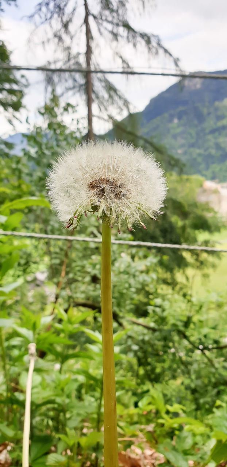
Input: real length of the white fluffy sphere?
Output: 47 mm or so.
